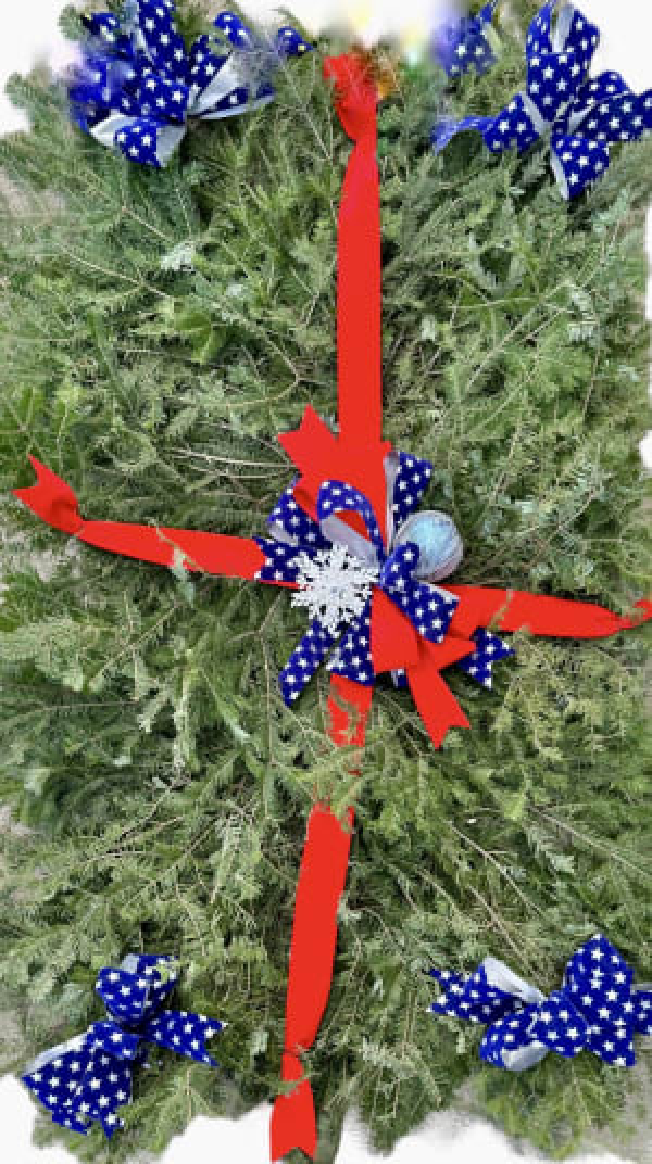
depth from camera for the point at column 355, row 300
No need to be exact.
1.8 m
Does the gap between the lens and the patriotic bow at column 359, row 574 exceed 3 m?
Nope
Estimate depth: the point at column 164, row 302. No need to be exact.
1.8 m
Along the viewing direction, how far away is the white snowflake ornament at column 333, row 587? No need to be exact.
1.8 m
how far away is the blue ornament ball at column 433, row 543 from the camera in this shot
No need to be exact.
1.8 m
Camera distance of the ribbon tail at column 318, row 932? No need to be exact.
1.8 m
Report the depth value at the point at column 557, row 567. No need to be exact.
1.8 m
